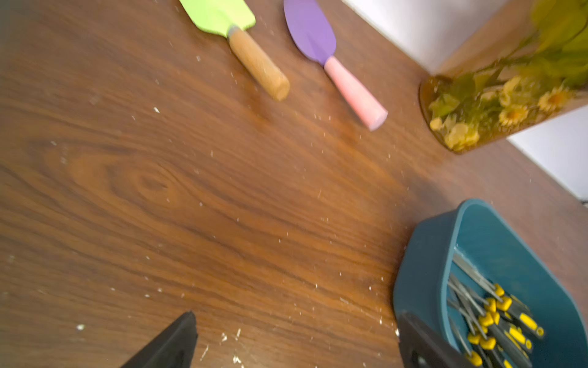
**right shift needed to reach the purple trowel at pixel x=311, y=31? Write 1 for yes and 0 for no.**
1

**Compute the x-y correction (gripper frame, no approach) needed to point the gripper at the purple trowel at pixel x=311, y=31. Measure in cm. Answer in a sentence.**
The in-plane displacement from the gripper axis to the purple trowel at pixel x=311, y=31 amounts to 2.3 centimetres to the right and 15.1 centimetres up.

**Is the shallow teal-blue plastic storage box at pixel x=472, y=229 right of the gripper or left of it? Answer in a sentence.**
Compared with the jaws, the shallow teal-blue plastic storage box at pixel x=472, y=229 is off to the right.

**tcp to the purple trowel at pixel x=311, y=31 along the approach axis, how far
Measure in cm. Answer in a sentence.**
Counting only the direction the gripper points, the purple trowel at pixel x=311, y=31 is ahead of the jaw tips by 27.9 centimetres.

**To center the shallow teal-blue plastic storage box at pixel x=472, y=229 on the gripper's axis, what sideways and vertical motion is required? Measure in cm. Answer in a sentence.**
The in-plane displacement from the gripper axis to the shallow teal-blue plastic storage box at pixel x=472, y=229 amounts to 22.6 centimetres to the right and 6.0 centimetres down.

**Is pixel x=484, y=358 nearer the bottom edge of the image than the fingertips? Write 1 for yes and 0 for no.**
1.

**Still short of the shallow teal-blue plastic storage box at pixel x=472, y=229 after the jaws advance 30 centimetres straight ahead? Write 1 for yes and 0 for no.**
0

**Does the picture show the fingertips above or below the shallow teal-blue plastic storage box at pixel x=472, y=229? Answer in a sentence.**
In the picture, the fingertips are below the shallow teal-blue plastic storage box at pixel x=472, y=229.

